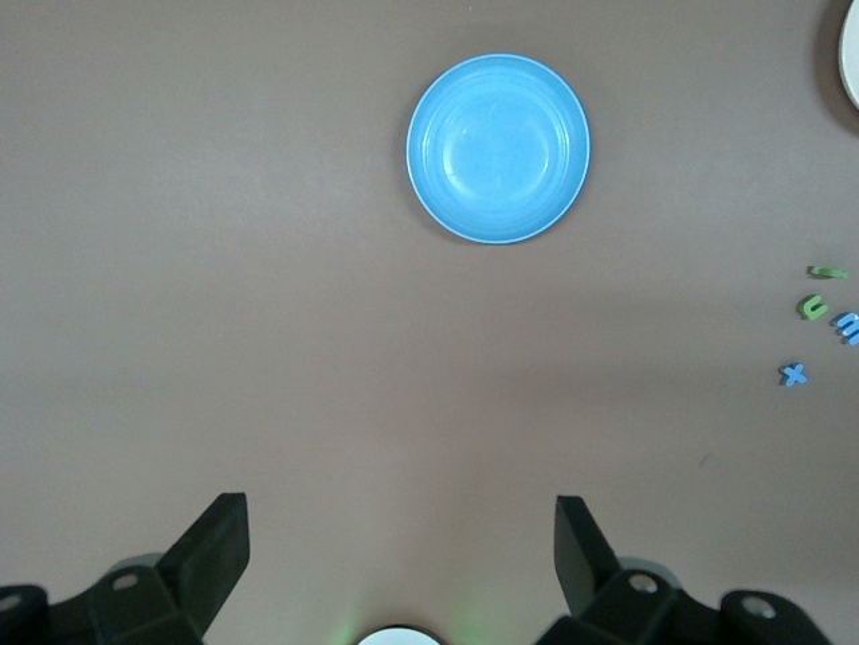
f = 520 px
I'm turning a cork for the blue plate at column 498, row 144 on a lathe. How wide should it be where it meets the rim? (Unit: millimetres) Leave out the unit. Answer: 188
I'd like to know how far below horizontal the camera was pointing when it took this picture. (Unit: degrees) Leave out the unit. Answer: 80
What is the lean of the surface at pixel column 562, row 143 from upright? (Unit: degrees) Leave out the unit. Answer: 71
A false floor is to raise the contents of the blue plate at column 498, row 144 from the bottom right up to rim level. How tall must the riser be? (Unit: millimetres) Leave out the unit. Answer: 18
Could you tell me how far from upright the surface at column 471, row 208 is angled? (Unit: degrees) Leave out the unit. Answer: 78
